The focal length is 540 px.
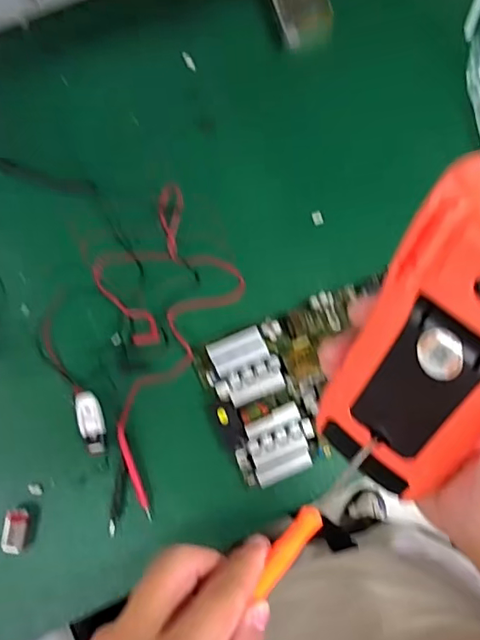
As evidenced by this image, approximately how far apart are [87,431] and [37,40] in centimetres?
56.8

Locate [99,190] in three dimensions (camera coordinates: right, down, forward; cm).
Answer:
(-18.5, -16.8, 78.5)

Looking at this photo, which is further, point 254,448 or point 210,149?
point 210,149

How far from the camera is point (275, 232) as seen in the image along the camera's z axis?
2.462ft

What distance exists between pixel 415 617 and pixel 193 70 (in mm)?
775

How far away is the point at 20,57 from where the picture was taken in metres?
0.865

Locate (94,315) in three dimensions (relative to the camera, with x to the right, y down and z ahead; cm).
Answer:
(-19.0, -0.1, 75.1)

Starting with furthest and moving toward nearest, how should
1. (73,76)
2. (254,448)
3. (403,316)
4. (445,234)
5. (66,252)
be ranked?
(73,76) > (66,252) > (254,448) > (403,316) > (445,234)

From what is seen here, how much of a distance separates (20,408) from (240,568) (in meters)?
0.563

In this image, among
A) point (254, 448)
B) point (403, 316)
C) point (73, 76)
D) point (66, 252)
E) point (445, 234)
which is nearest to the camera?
point (445, 234)

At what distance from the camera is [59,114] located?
2.746 ft

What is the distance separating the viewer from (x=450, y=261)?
203 millimetres

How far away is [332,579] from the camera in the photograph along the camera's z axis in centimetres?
38.1

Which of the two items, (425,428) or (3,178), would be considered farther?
(3,178)

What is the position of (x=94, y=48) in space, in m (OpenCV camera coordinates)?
(-0.202, -0.378, 0.858)

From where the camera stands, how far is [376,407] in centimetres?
25.9

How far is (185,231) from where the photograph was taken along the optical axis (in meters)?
0.767

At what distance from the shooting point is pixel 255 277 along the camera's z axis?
0.746 metres

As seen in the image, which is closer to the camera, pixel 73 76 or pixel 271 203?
pixel 271 203

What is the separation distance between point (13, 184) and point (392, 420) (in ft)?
2.354

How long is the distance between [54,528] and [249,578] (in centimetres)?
54.4

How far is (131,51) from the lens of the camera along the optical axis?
2.798 feet

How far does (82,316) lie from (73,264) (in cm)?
6.9
